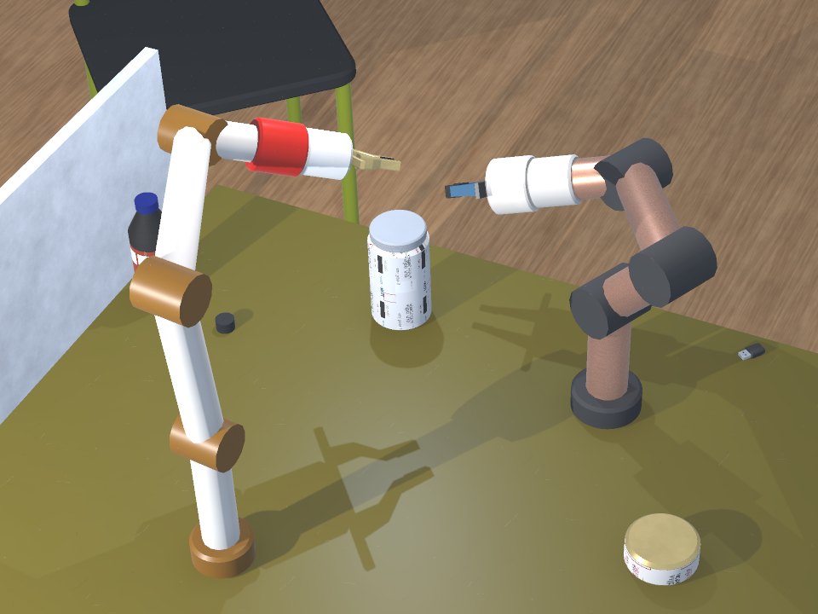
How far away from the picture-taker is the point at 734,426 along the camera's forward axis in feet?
7.648

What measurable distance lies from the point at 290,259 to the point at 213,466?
60.0cm

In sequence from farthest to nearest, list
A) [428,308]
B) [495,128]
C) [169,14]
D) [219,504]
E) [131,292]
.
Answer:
[495,128], [169,14], [428,308], [219,504], [131,292]

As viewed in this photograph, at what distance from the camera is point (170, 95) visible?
3263 millimetres

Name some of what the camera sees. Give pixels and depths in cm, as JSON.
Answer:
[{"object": "jar", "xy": [400, 269], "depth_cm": 240.7}, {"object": "can", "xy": [662, 549], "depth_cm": 213.9}]

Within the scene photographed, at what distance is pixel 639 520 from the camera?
217.3 centimetres

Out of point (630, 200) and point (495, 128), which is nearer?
point (630, 200)

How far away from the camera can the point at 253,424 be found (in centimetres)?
236.1

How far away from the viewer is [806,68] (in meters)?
4.070

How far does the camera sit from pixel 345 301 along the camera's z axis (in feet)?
8.300

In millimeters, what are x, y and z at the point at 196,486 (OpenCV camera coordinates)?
(-234, 198, 2104)

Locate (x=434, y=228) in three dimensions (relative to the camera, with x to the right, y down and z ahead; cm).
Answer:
(5.0, -15.1, 370.0)

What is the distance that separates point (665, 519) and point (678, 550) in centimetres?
4.8

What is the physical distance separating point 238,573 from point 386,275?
1.489 feet

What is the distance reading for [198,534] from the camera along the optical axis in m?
2.179

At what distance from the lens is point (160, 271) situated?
188.9 centimetres

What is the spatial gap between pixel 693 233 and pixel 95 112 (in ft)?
2.817

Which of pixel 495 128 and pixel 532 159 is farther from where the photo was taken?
pixel 495 128
